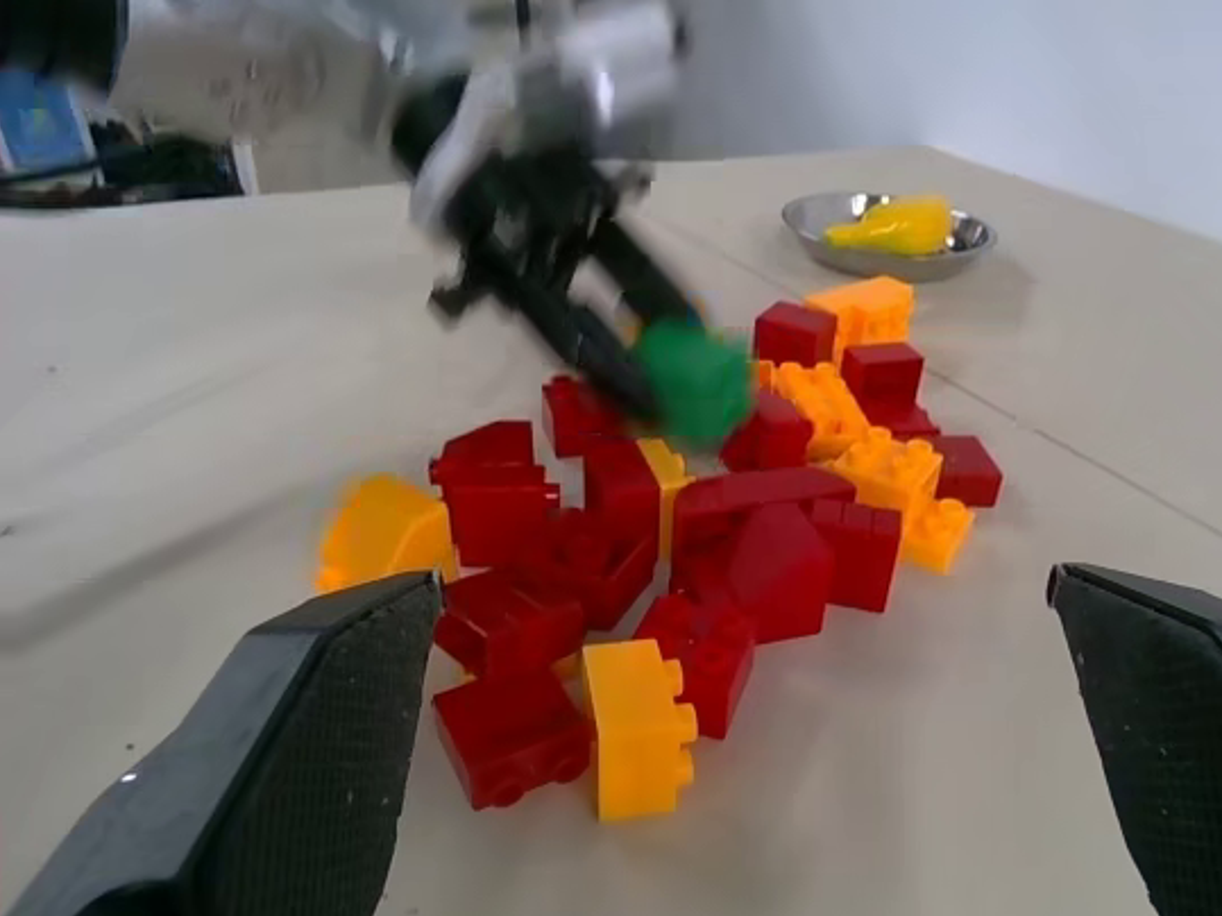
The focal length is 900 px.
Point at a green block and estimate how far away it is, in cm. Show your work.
Position in the image: (701, 375)
Edge pixels: (681, 325), (723, 440)
Size in pixels = √((723 − 681)² + (440 − 325)²) = 122 px
Physical size ≈ 4.3 cm
Distance = focal length × physical size ÷ size in pixels = 900 × 4.3 ÷ 122 = 31.7 cm
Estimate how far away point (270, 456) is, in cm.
34.3
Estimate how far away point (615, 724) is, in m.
0.205
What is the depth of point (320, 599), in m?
0.088
